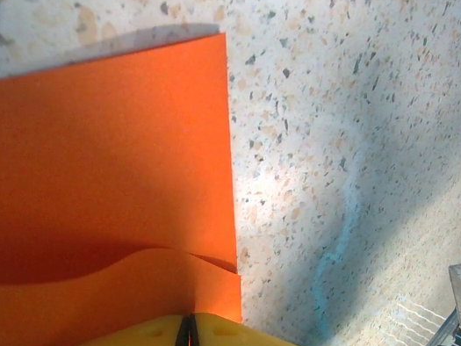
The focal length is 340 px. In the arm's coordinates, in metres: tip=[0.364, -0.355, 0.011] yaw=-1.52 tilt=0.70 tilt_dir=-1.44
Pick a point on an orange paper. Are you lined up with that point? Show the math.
Orange paper: pixel (68, 194)
Spot straight below the gripper: (185, 327)
Gap right in the image ≈ -0.027 m
Gap up in the image ≈ 0.046 m
Image right, in the arm's axes = (cos(yaw), sin(yaw)) = (cos(-1.52), sin(-1.52)) = (0.051, -0.999)
Image up, in the arm's axes = (-sin(yaw), cos(yaw)) = (0.999, 0.051)
Move = gap right × image right + gap up × image up = -0.027 × (0.051, -0.999) + 0.046 × (0.999, 0.051) = (0.045, 0.029) m
Goal = tip + move = (0.364, -0.355) + (0.045, 0.029) = (0.409, -0.326) m
Length of the move = √(0.045² + 0.029²) = 0.054 m
Lined up (within 0.02 m)? 0.054 ≥ 0.02, so no
